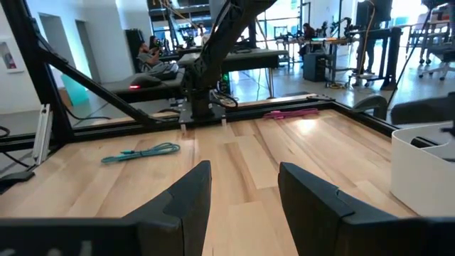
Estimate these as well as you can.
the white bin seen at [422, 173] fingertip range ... 251 millimetres
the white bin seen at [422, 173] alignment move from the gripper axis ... 205 millimetres to the right and 77 millimetres down
